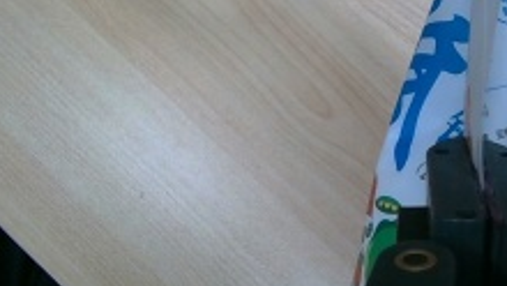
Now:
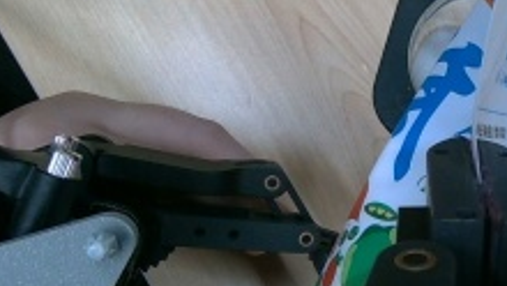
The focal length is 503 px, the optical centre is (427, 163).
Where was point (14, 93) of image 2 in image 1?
out of view
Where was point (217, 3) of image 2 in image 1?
out of view
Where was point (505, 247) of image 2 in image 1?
on the gripper
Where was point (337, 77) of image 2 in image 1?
out of view
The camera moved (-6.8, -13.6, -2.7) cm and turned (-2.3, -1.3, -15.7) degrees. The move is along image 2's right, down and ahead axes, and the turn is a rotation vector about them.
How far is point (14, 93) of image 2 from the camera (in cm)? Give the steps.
Match in image 1: out of view, so can't triangulate
Depth by eye: about 26.8 cm
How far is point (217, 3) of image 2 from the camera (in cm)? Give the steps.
Match in image 1: out of view, so can't triangulate
Depth by eye: about 26.5 cm
